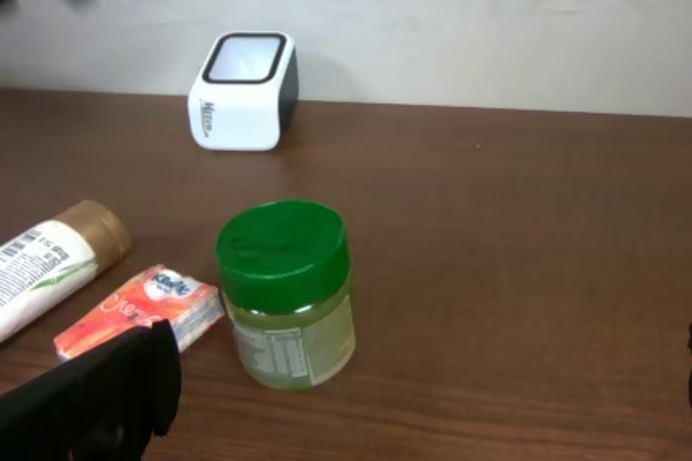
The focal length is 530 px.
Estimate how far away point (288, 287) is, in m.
0.246
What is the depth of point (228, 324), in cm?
32.9
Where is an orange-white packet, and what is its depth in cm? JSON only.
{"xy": [160, 293], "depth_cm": 31.3}
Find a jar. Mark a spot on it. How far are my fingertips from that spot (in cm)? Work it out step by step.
Where the fingertips would meet: at (419, 361), depth ~ 9.5 cm
Jar: at (283, 253), depth ~ 25.7 cm
Forward = object depth - fingertip depth = 25.7 - 9.5 = 16.2 cm
Right of the fingertips ~ -6.7 cm
Down from the fingertips ~ 0.7 cm
Total distance = sqrt(forward**2 + right**2 + down**2) = sqrt(16.2**2 + (-6.7)**2 + 0.7**2) = 17.5 cm
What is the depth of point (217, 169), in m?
0.502
